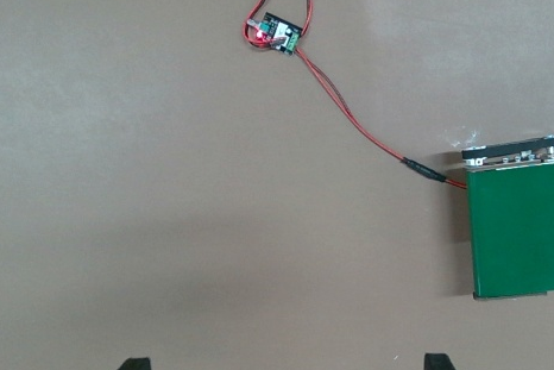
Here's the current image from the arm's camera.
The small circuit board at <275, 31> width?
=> Looks like 3.5 centimeters.
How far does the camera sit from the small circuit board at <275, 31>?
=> Its depth is about 55.3 centimeters.
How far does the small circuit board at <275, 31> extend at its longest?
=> 5.1 centimeters.
